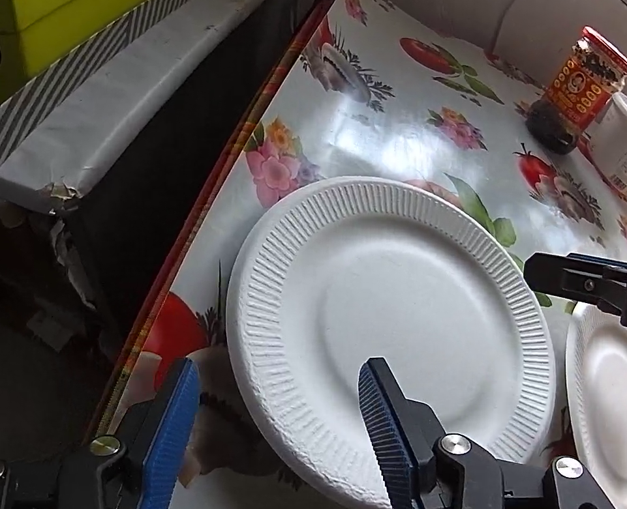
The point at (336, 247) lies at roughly 20.3 cm from the camera.
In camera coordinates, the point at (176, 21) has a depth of 30.8 cm.
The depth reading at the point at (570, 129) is 34.1 cm.
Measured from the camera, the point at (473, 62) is 42.8 cm away.
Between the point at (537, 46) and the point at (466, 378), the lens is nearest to the point at (466, 378).
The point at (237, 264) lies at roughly 17.0 cm from the camera.
